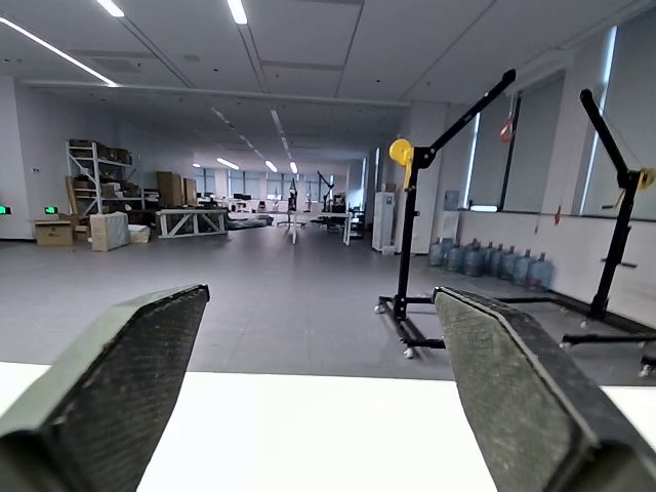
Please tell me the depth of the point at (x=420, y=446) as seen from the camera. 346 millimetres or so.
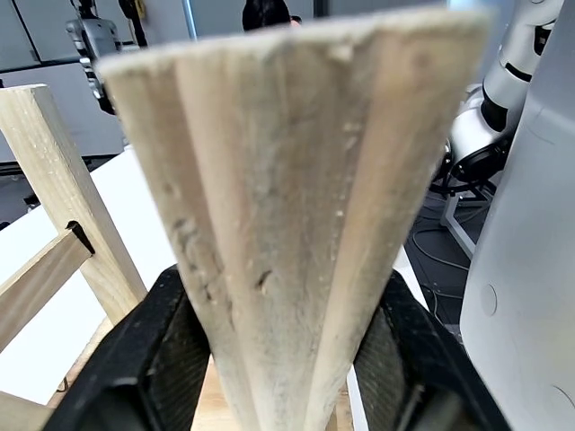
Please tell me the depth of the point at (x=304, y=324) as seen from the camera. 61 millimetres or so.
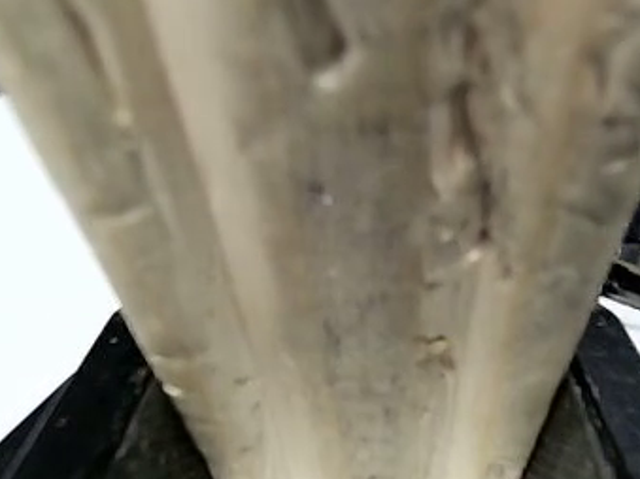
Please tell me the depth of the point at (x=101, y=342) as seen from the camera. 70 millimetres or so.
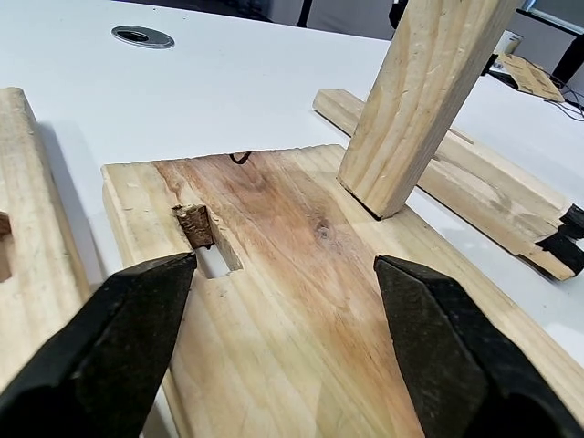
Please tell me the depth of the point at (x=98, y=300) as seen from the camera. 61 millimetres or so.
